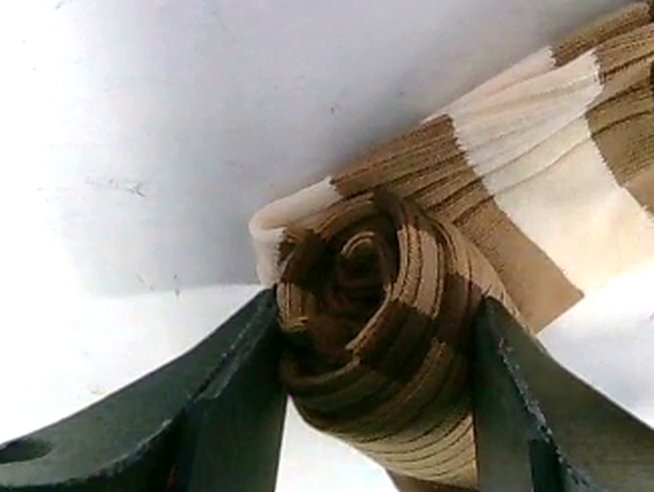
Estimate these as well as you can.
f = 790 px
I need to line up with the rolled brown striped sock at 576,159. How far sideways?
Right by 3.8 cm
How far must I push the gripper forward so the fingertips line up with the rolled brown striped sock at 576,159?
Roughly 2.6 cm
